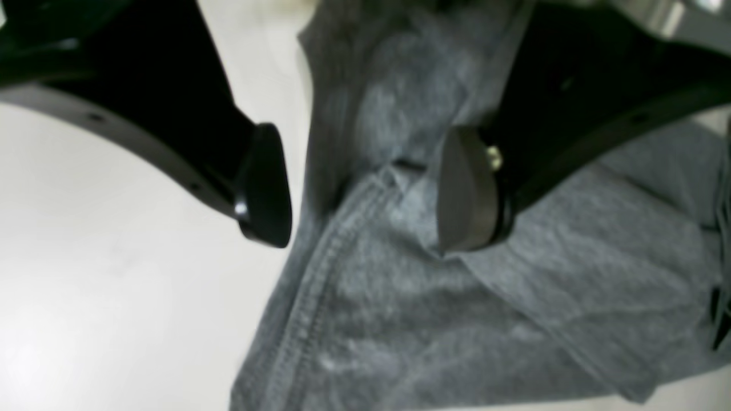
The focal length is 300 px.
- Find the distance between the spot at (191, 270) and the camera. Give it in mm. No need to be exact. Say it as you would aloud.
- One hundred thirty-seven millimetres
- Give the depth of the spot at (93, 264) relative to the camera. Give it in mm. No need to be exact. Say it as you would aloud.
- One hundred twenty-eight millimetres
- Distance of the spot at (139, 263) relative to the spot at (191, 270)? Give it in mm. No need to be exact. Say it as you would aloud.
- Twenty millimetres
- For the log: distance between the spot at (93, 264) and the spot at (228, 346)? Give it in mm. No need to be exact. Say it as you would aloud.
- Sixty-five millimetres
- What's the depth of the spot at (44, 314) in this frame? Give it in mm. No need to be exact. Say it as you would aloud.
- One hundred twenty-one millimetres
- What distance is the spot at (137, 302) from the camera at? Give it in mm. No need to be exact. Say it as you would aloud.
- One hundred thirty-one millimetres
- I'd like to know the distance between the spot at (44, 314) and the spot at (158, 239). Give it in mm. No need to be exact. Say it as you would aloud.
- Fifty-one millimetres
